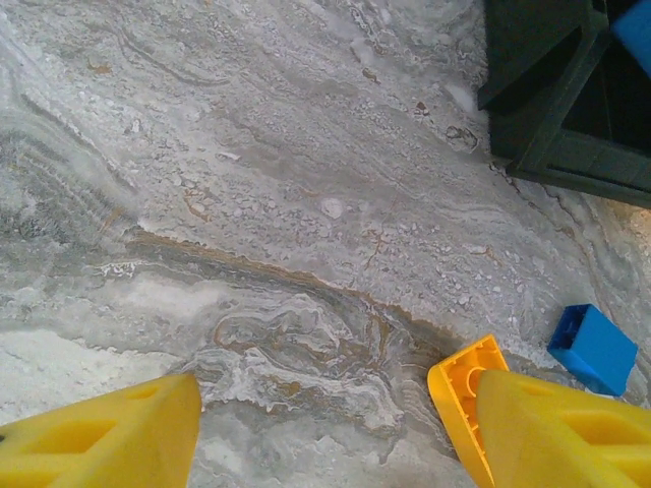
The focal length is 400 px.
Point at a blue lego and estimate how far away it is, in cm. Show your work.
Position in the image: (588, 345)
Endpoints: (573, 374), (616, 327)
Size in pixels = sqrt((616 - 573)^2 + (374 - 327)^2) = 64 px
Physical size: about 3.5 cm
Distance = focal length * physical size / size in pixels = 400 * 3.5 / 64 = 21.9 cm
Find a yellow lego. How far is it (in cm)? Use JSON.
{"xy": [453, 380], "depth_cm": 17.1}
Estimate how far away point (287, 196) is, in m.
0.188
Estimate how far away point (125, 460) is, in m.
0.063
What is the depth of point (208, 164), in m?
0.180
